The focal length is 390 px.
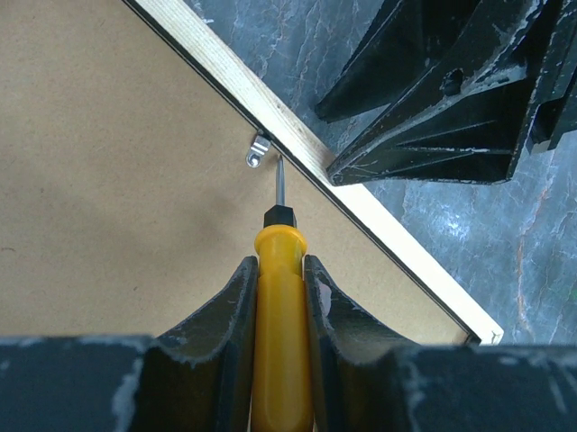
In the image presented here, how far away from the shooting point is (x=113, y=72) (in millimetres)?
165

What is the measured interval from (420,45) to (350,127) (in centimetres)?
6.2

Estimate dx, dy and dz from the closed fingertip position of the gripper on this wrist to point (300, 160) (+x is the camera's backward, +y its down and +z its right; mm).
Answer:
(-42, -46, 8)

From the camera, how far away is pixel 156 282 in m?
0.177

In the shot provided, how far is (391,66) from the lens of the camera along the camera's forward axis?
18.3 centimetres

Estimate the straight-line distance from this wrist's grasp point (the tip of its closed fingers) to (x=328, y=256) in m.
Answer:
0.068

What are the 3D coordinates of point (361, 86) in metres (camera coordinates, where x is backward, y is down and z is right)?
(-0.193, -0.064, 0.036)

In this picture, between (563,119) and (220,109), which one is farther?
(220,109)

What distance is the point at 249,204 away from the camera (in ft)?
0.632

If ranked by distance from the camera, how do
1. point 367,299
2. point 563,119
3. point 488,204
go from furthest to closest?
point 488,204 > point 367,299 > point 563,119

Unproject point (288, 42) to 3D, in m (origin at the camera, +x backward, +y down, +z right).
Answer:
(-0.207, -0.092, 0.000)

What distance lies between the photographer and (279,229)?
0.139m

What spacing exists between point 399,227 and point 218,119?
11.4 centimetres

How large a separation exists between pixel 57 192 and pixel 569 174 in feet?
1.157

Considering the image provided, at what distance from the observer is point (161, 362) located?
0.035 m

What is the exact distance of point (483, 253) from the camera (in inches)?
10.82

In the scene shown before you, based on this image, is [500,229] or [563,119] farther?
[500,229]

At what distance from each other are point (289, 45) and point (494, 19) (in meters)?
0.119

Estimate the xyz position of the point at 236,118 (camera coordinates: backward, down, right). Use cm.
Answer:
(-18.7, -4.7, -2.5)

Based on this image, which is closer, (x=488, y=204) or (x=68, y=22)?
(x=68, y=22)

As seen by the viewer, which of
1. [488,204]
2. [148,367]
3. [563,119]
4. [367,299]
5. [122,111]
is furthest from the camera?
[488,204]

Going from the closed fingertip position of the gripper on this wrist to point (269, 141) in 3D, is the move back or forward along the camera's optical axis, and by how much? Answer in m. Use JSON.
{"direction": "forward", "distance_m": 0.043}

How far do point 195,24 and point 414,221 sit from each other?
16.9 centimetres

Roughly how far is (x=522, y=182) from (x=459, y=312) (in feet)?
0.384

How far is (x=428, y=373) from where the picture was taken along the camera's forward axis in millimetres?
33

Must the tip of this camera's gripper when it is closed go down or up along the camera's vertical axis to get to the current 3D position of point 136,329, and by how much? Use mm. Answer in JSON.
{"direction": "down", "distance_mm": 32}

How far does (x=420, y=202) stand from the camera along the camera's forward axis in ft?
0.818
